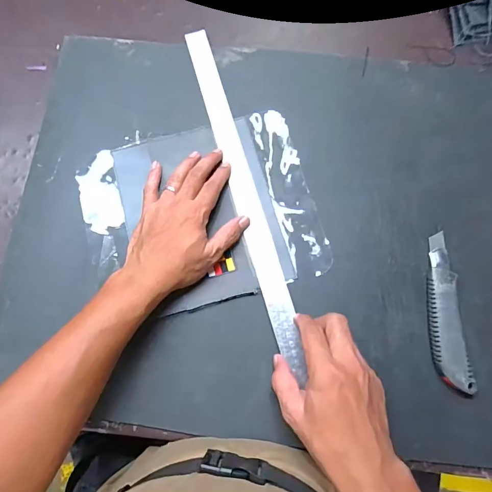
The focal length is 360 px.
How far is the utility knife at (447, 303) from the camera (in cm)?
39.4
